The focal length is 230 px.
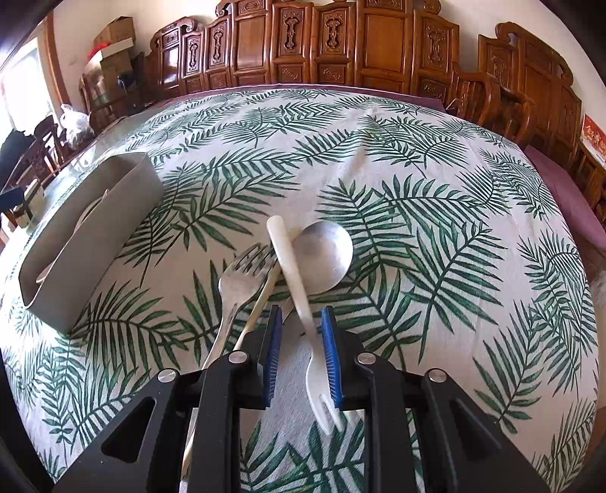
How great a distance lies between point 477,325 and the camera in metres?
0.12

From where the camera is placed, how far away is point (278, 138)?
279mm

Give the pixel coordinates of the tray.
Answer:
(87, 235)

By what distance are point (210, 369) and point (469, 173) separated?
321 millimetres

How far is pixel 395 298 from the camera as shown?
14.0cm

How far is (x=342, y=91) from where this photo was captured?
41.6cm

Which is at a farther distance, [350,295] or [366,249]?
[366,249]

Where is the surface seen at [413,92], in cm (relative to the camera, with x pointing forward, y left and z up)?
(77.5, -50.4, 74.0)

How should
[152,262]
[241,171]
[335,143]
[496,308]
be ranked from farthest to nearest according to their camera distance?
1. [335,143]
2. [241,171]
3. [152,262]
4. [496,308]

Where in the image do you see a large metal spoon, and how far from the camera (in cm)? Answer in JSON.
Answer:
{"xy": [326, 258], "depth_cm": 14.8}

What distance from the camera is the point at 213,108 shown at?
42.5 centimetres

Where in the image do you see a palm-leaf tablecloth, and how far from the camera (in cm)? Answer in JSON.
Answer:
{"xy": [436, 182], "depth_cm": 20.9}

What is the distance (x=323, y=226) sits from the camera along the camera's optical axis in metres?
0.15

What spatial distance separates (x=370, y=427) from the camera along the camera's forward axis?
0.05 m

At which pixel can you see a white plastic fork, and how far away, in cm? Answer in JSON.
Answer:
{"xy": [288, 258], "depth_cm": 14.9}

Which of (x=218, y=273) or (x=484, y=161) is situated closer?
(x=218, y=273)

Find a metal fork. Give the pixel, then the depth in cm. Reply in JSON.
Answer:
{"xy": [242, 281], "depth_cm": 13.6}

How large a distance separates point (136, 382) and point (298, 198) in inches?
7.66

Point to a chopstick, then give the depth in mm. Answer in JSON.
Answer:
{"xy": [261, 303], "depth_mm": 137}

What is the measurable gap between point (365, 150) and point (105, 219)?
286 millimetres

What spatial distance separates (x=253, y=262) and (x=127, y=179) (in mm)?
156

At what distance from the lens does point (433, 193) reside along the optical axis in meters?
0.20

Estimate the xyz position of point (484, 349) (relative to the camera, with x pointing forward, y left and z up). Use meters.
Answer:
(0.110, -0.121, -0.061)
